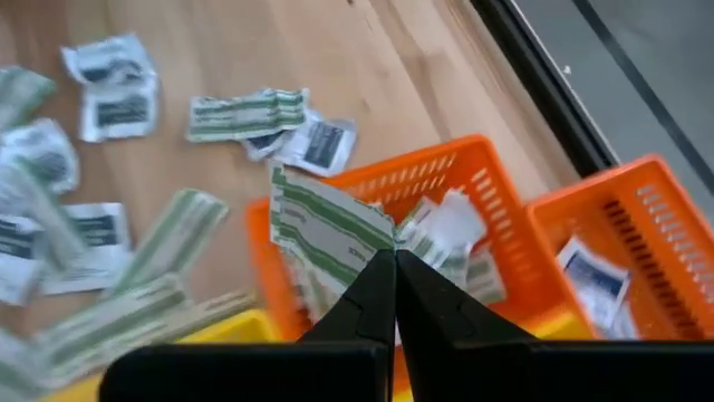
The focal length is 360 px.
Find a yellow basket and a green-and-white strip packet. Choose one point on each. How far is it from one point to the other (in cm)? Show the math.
Yellow basket: pixel (247, 328), depth ≈ 17.5 cm
Green-and-white strip packet: pixel (172, 246), depth ≈ 23.1 cm
Difference across the image ≈ 7.4 cm
Depth difference = 23.1 - 17.5 = 5.6 cm
Distance = √(difference across the image² + depth difference²) = √(7.4² + 5.6²) = 9.3 cm
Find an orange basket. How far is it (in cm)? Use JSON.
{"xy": [628, 210], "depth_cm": 26.1}
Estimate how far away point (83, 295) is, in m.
0.217
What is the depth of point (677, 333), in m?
0.250
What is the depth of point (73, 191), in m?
0.237
